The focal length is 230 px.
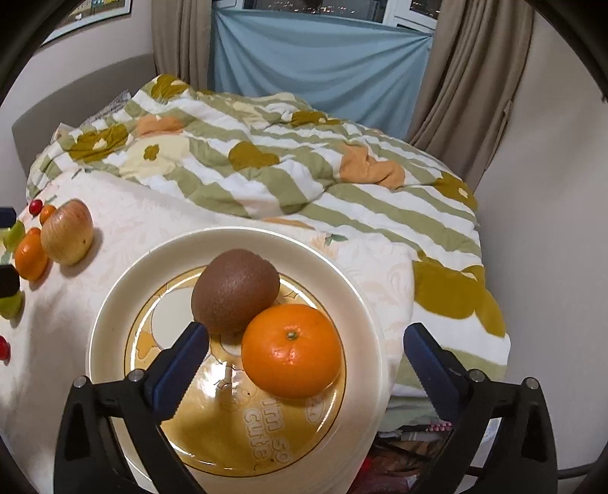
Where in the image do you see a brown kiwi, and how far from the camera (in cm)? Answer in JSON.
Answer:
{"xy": [235, 290], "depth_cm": 13.4}

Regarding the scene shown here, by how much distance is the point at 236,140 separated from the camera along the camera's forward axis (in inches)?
24.38

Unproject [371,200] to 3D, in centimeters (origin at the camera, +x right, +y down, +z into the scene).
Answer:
(18.0, -16.0, 60.2)

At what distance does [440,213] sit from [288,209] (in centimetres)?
43.6

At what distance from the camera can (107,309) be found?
120mm

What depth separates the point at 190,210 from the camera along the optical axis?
0.793ft

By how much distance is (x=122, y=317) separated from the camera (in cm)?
13.2

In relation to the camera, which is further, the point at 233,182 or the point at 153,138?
the point at 153,138

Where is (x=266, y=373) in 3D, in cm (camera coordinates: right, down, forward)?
(-2.0, 5.9, 11.1)

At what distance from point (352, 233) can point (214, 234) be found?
1.089ft

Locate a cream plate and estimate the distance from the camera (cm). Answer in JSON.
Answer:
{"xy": [113, 304], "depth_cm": 12.6}

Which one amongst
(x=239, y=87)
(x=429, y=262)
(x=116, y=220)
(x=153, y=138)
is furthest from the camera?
(x=239, y=87)

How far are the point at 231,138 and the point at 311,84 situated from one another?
0.811 m

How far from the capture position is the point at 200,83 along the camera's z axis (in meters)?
1.057

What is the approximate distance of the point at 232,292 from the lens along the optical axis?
13.4cm

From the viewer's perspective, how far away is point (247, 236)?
0.177 metres

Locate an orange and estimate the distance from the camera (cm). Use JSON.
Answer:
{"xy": [291, 351], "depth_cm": 11.1}

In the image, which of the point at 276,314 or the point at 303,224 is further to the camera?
the point at 303,224

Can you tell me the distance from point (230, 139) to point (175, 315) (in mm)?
654

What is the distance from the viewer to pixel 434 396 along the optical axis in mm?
71
